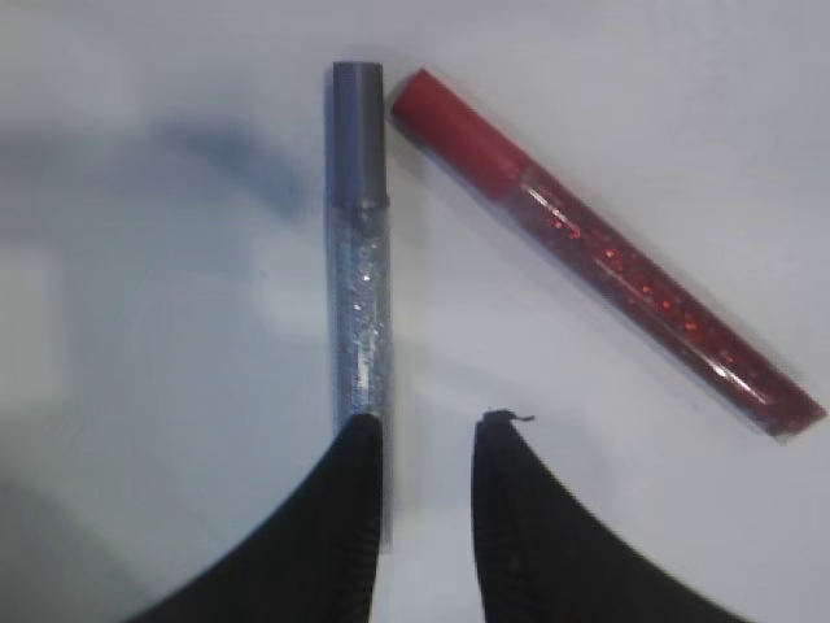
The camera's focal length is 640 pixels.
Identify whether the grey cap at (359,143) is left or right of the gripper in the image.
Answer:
Left!
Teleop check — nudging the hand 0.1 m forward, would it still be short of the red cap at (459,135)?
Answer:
No
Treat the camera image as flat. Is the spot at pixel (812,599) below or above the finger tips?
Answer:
Below.
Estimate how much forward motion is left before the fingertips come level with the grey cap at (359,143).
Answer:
5.0 cm.
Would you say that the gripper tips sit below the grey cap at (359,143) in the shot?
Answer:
Yes.
